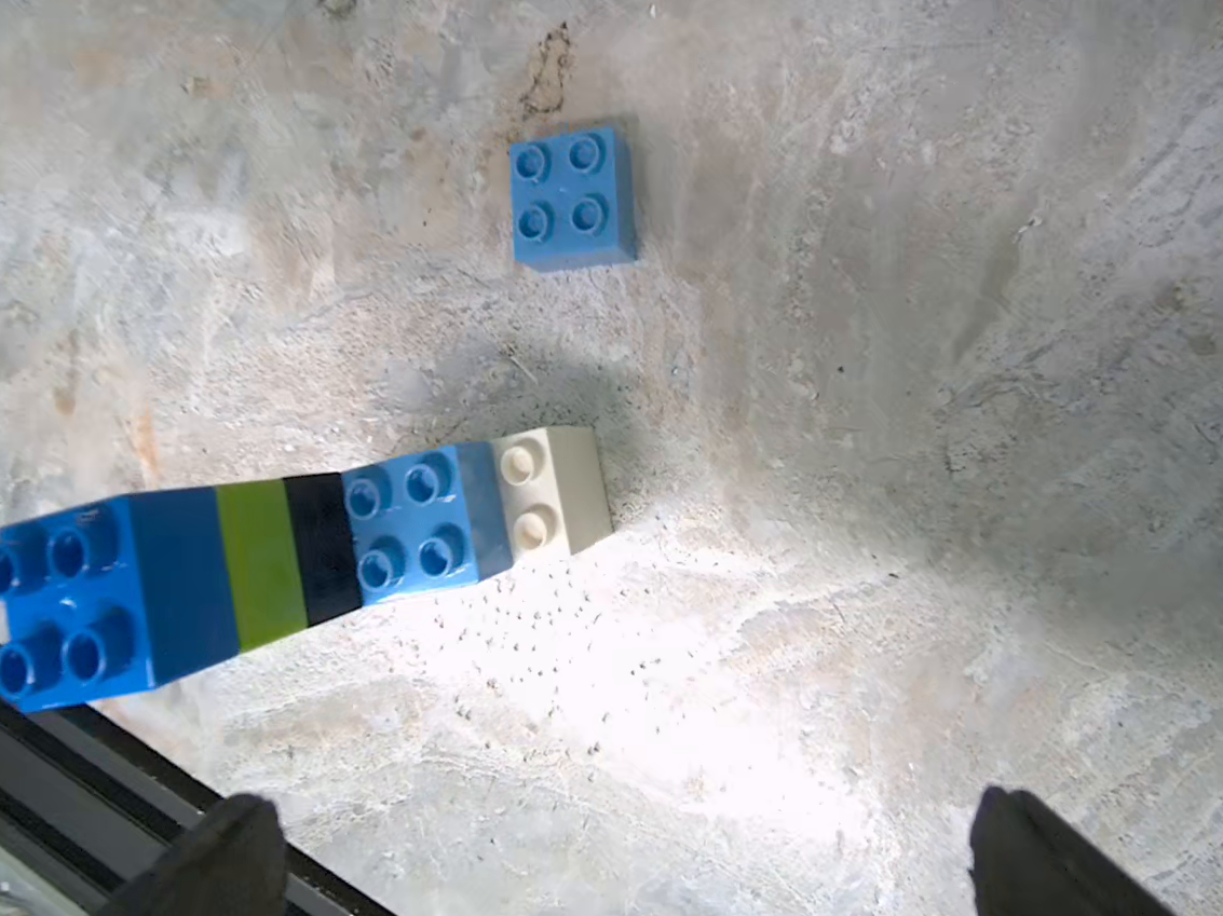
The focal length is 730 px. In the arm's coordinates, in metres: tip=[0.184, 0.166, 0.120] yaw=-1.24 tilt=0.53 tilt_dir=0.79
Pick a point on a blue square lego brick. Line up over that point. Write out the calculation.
Blue square lego brick: at (569, 174)
Spot straight below the gripper: (722, 607)
Offset right in the picture ≈ -0.041 m
Offset up in the picture ≈ 0.115 m
Picture right, in the arm's axes = (cos(yaw), sin(yaw)) = (cos(-1.24), sin(-1.24)) = (0.325, -0.946)
Picture up, in the arm's axes = (-sin(yaw), cos(yaw)) = (0.946, 0.325)
Move = offset right × picture right + offset up × picture up = -0.041 × (0.325, -0.946) + 0.115 × (0.946, 0.325) = (0.095, 0.076) m
Target = tip + move = (0.184, 0.166) + (0.095, 0.076) = (0.279, 0.242) m
Distance to move = √(0.095² + 0.076²) = 0.122 m
Lined up to begin with (within 0.02 m)? 0.122 ≥ 0.02, so no
